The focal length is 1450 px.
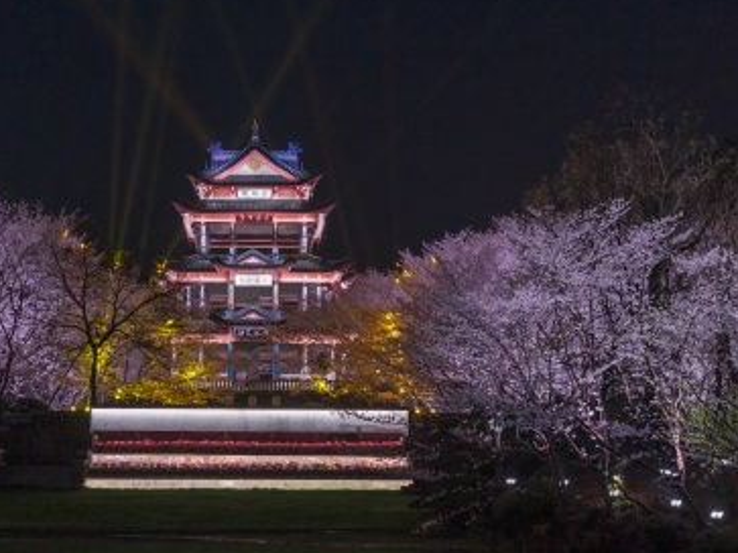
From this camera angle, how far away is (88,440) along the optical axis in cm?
4108

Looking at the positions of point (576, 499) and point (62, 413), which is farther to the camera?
point (62, 413)

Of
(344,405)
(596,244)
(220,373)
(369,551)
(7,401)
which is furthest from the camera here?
(220,373)

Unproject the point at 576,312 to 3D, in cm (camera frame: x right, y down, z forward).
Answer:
(420, 72, 2982)

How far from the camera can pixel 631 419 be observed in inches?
1282

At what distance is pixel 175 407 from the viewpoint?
4503cm

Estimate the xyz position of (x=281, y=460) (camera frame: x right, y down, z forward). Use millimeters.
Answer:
(-2506, 5265, 41480)

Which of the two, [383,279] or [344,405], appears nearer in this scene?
[344,405]

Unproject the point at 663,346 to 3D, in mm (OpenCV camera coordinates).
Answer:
(5398, 1284, 27092)

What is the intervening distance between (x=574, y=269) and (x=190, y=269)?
4972 cm

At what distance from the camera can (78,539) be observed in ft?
95.2

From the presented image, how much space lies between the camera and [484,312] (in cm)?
3175

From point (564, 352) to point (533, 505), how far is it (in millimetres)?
3129

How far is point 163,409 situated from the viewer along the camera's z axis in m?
44.5

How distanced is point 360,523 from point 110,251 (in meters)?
34.1

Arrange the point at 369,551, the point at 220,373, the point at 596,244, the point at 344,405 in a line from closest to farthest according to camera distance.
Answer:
1. the point at 369,551
2. the point at 596,244
3. the point at 344,405
4. the point at 220,373

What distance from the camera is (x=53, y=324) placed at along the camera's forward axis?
48.1 m

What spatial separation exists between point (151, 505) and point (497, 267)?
579 inches

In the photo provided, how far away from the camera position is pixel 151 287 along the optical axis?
5808cm

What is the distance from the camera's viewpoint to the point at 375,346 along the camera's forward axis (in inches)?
2005

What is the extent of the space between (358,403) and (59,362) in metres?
10.8

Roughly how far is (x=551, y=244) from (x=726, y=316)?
22.3ft

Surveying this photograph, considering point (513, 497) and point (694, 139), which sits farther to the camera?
point (694, 139)
